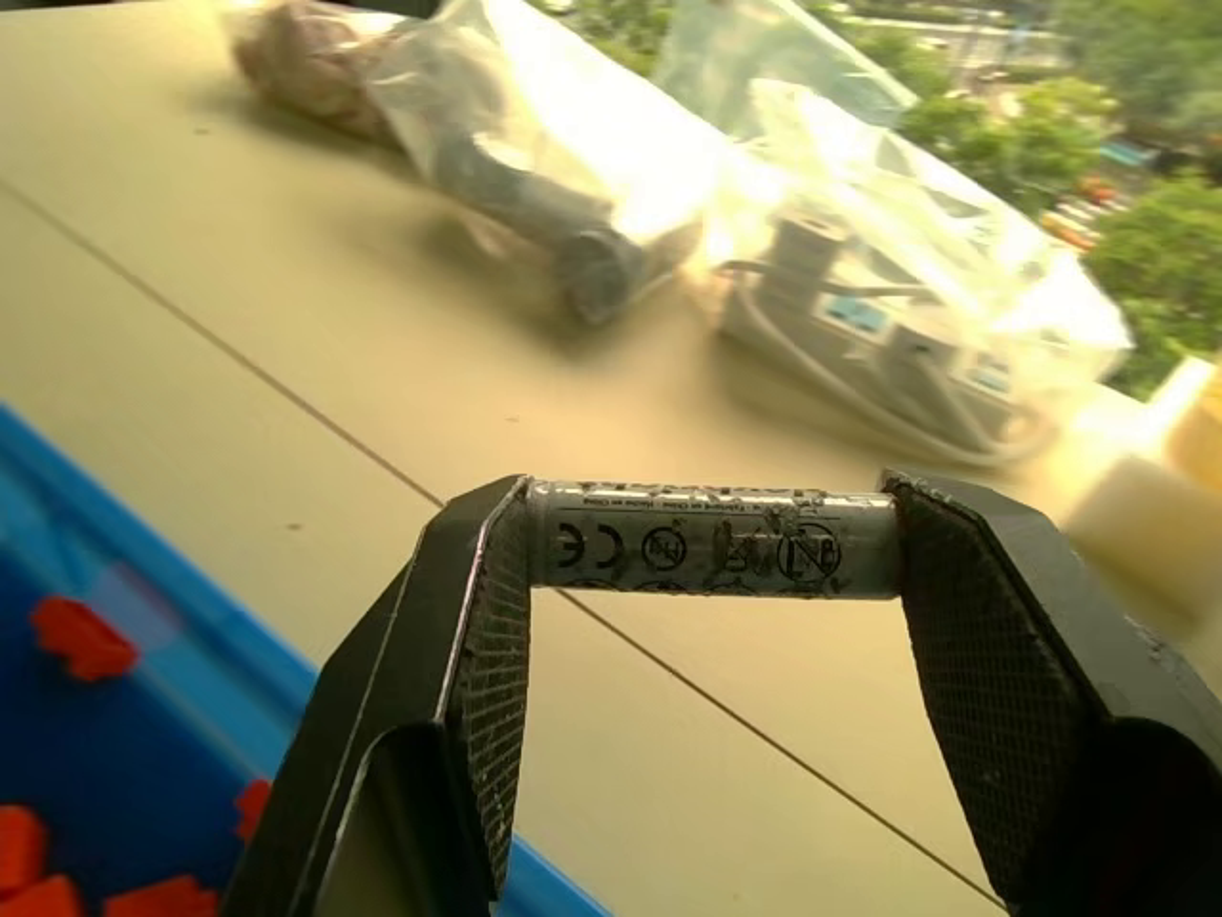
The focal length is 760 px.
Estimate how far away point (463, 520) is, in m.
0.081
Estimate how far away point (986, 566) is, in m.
0.071
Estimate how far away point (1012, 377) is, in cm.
39.5
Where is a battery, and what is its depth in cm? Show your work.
Location: (676, 539)
Endpoints: (534, 534), (898, 547)
Size in the image = √((898 - 534)² + (547 - 534)²) = 364 px
True size ≈ 4.5 cm
Distance from the camera = focal length · true size / size in the image = 760 · 4.5 / 364 = 9.4 cm
